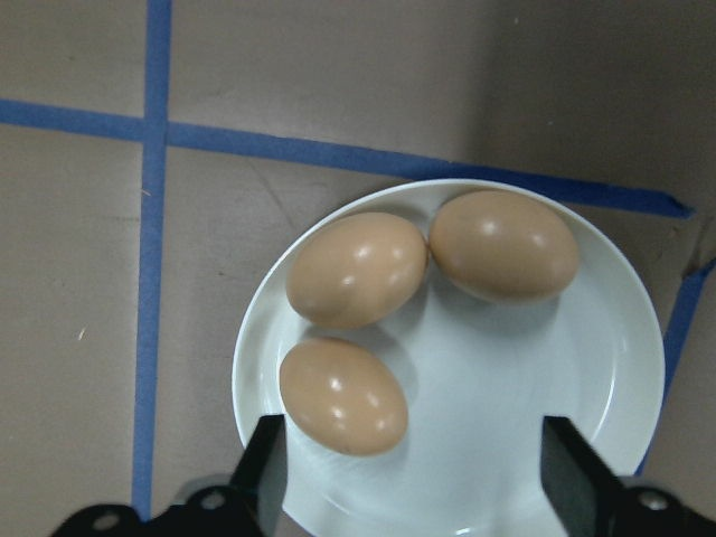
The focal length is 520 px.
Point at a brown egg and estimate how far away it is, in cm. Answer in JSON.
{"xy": [359, 269], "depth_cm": 19.0}
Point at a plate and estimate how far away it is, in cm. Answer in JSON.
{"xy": [481, 368], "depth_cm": 23.3}
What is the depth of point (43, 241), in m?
0.228
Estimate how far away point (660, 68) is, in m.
0.203
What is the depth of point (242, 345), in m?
0.220
